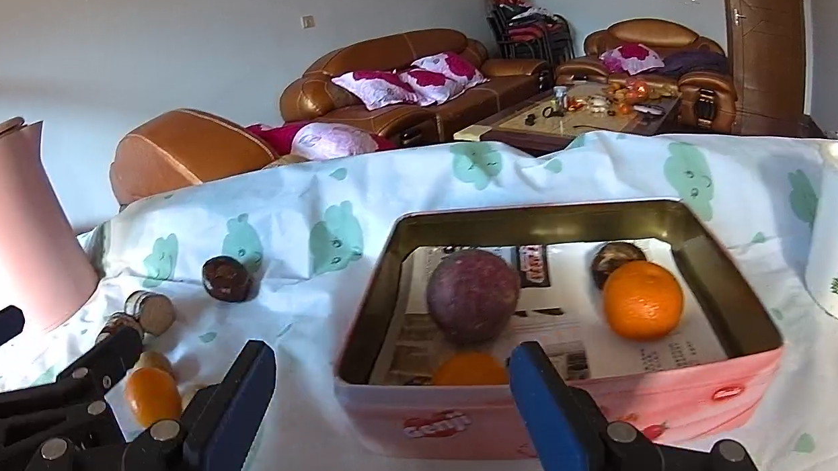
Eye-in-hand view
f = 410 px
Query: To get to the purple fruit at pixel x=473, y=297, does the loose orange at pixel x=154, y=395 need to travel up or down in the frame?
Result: up
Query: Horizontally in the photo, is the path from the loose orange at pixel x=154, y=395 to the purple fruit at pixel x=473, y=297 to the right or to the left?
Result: right
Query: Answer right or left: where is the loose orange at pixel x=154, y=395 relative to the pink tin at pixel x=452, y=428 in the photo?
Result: left
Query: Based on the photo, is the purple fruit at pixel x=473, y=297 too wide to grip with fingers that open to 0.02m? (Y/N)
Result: Y
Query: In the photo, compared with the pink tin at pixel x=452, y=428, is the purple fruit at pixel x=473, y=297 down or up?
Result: up
